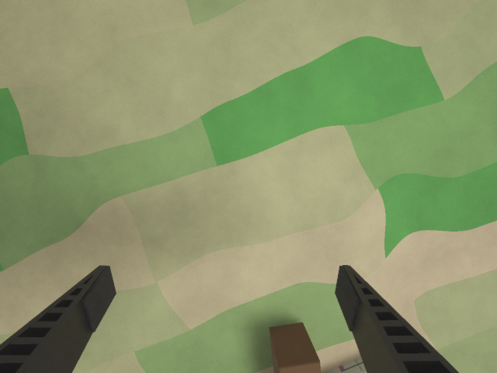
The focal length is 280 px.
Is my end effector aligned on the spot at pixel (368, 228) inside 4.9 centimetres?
no
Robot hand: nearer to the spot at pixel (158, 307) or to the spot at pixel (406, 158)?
the spot at pixel (158, 307)
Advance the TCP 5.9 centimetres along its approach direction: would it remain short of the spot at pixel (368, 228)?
yes
